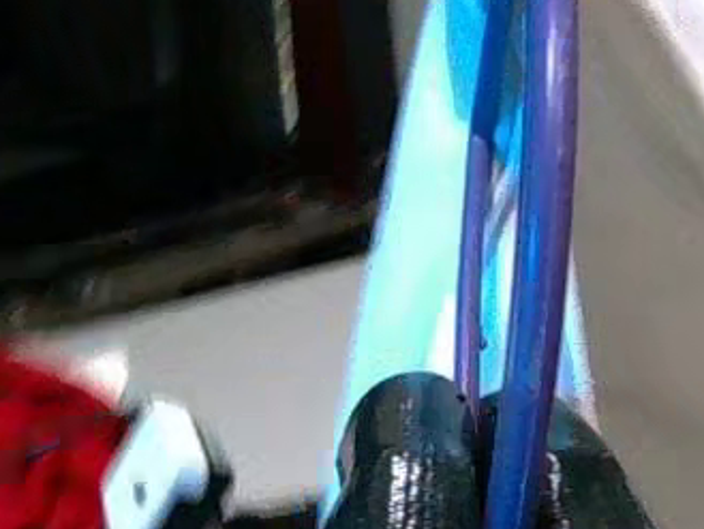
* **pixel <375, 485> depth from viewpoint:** 2.7 in
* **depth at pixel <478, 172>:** 5.3 in
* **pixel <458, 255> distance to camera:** 5.3 in
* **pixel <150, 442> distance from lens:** 13.5 in
